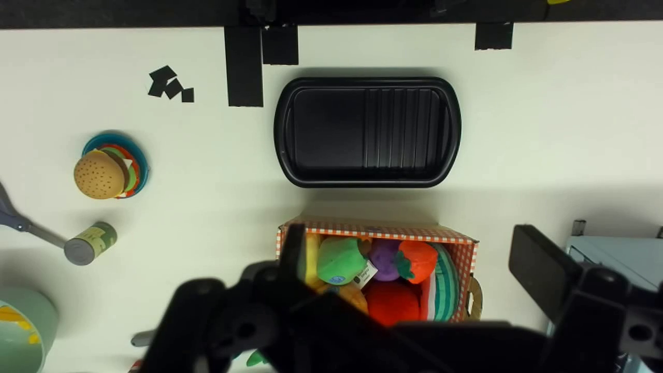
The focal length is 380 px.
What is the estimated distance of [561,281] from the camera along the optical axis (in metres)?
0.124

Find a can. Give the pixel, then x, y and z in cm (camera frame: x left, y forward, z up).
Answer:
(88, 244), at (35.2, 54.8, -8.3)

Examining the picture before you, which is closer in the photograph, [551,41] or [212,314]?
[212,314]

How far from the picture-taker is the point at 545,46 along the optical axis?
1.663ft

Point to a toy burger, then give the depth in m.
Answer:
(101, 173), 0.512 m

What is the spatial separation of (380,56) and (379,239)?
0.254m

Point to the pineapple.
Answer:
(354, 296)

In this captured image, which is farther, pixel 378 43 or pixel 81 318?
pixel 81 318

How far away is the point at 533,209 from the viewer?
57.7cm

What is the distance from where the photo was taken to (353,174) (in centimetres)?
55.7

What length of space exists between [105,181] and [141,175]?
56 mm

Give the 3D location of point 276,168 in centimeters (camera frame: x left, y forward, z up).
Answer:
(8.5, 57.3, 2.8)

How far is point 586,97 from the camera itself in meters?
0.526

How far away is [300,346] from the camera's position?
0.096 m

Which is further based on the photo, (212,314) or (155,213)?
(155,213)

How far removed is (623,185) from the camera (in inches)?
22.22

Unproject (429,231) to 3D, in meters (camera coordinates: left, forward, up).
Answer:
(-0.132, 0.523, -0.061)

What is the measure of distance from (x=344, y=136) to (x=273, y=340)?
446 mm

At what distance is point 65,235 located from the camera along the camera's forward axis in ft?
2.002

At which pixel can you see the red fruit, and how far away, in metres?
(391, 302), 0.521 metres

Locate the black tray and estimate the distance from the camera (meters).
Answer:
[329,130], 0.543 meters

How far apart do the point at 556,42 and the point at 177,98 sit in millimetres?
526

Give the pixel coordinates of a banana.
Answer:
[312,259]
